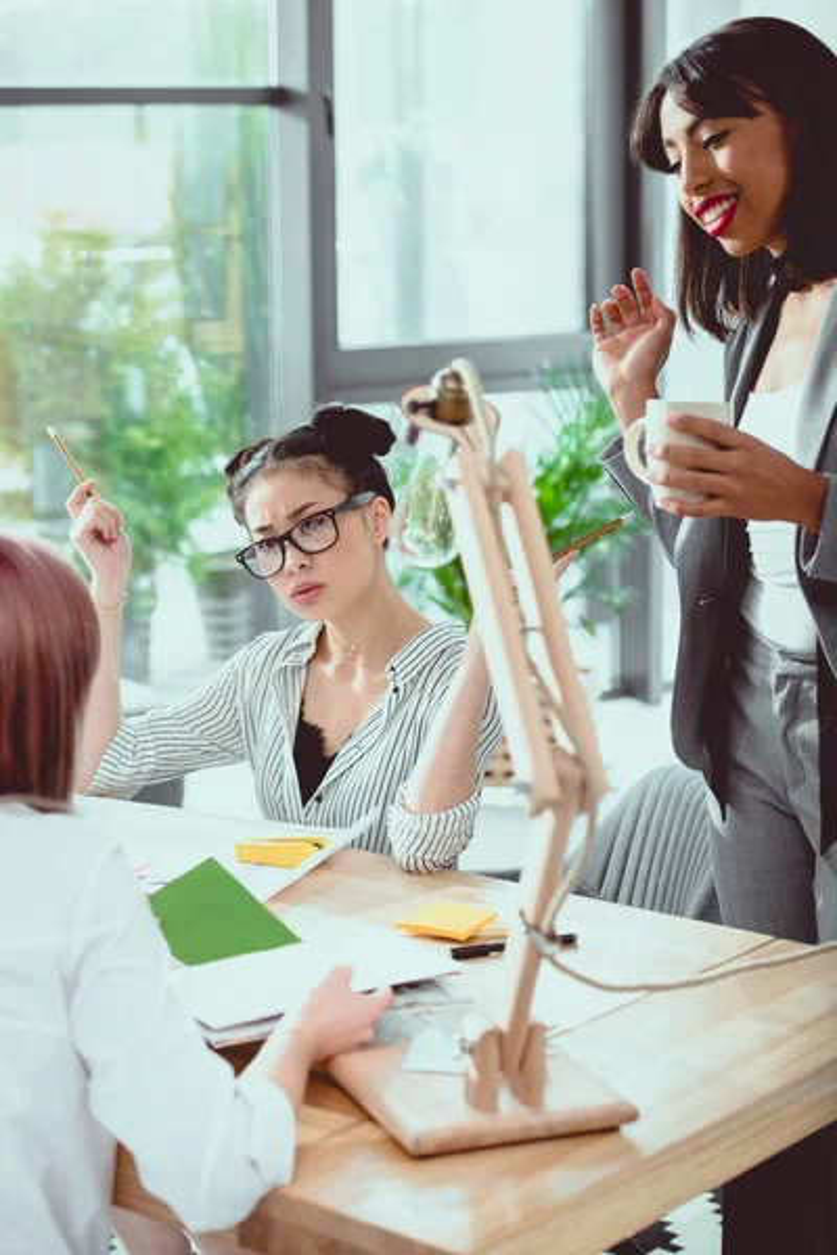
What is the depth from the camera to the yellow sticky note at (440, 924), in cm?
181.8
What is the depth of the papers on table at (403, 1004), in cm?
155.9
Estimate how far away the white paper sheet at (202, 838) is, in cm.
214.5
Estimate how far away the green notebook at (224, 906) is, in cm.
175.1
